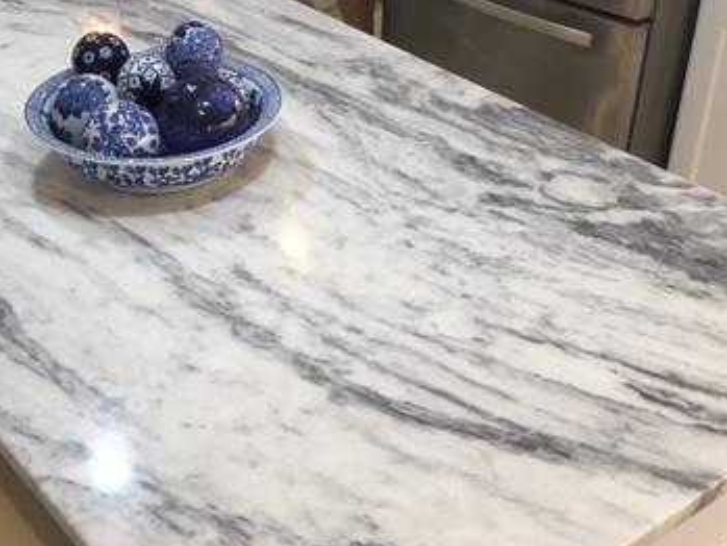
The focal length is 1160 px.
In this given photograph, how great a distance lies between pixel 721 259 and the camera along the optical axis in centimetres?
124

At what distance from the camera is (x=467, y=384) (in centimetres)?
105

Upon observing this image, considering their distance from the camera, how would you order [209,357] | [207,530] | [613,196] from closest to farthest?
[207,530]
[209,357]
[613,196]

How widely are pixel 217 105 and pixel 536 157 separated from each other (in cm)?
40

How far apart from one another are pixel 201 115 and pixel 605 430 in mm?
586

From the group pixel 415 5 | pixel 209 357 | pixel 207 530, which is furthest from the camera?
pixel 415 5

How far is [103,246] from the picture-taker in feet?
4.08

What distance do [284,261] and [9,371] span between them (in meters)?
0.32

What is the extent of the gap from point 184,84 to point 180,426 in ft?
1.59

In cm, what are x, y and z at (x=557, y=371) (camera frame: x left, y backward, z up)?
(-18, -107, -9)

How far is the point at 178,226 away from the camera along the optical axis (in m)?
1.28

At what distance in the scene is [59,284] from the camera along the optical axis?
1179 mm

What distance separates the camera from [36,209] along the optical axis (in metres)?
1.31

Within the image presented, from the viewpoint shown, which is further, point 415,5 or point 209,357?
point 415,5

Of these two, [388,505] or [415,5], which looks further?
[415,5]

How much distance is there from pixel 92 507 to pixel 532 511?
1.14 feet

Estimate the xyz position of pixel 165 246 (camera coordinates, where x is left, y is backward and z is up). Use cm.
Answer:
(21, -125, 3)

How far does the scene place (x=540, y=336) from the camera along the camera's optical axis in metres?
1.12

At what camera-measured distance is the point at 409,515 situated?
0.90 metres

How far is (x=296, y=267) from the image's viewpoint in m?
1.22

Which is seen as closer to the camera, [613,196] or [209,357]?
[209,357]

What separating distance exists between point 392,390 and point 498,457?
13 centimetres

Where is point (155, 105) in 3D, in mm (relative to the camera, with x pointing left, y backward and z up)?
(245, -1359, 197)
